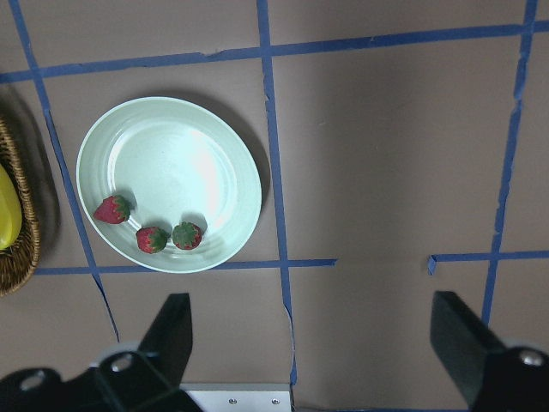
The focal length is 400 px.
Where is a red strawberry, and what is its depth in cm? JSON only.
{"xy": [113, 212], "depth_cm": 42.8}
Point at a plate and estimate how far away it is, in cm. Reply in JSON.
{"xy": [160, 152], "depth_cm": 42.2}
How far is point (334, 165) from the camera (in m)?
0.421
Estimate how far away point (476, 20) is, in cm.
36.0
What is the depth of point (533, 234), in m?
0.436
